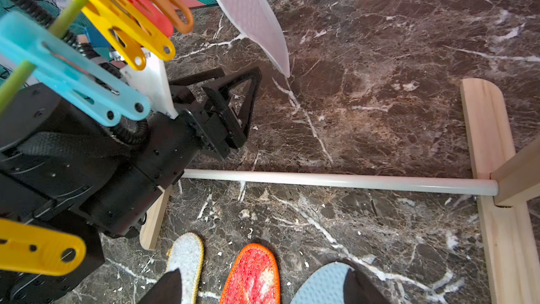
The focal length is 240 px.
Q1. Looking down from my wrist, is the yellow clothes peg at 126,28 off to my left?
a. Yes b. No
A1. a.

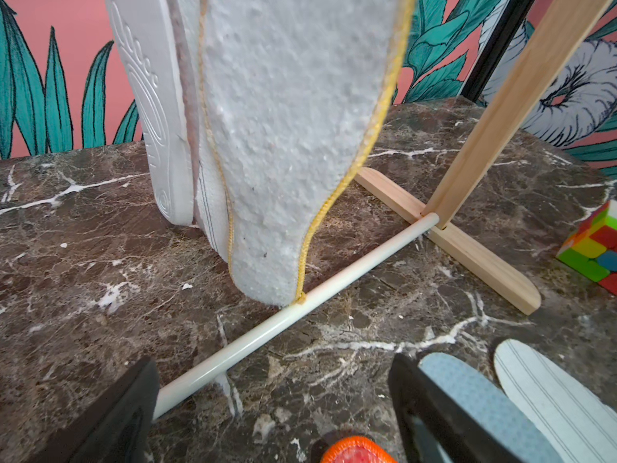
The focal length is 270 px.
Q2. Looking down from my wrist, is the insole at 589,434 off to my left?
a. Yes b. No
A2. b.

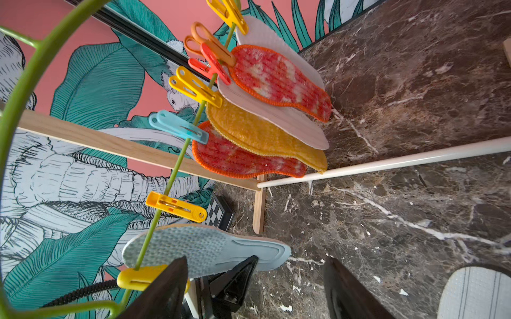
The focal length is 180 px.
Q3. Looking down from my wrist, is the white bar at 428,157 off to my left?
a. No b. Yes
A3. a.

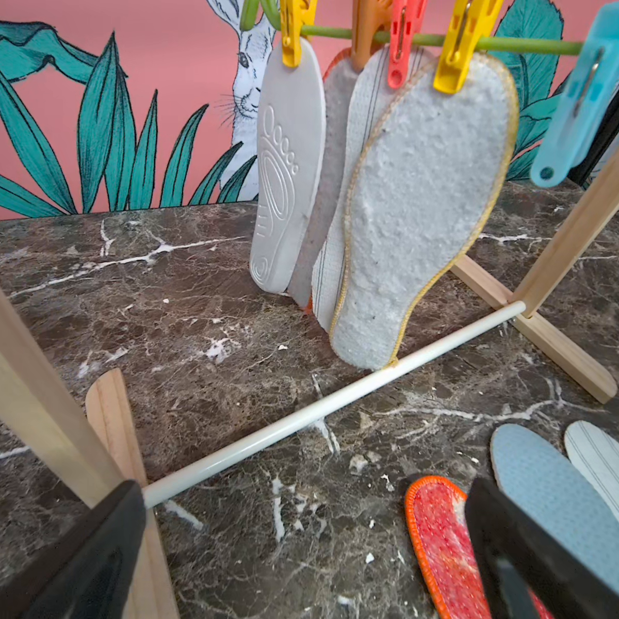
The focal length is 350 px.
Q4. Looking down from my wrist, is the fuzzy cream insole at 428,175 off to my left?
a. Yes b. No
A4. b.

